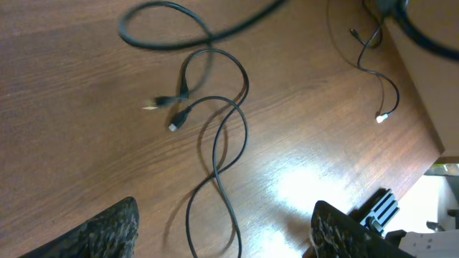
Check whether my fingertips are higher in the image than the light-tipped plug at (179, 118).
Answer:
no
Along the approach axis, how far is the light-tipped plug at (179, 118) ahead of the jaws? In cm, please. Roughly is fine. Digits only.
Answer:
32
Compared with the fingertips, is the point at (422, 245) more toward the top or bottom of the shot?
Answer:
bottom
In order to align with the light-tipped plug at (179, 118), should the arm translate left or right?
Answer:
left
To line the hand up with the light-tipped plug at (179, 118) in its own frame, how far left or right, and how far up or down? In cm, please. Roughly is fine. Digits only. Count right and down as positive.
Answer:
[-9, 10]
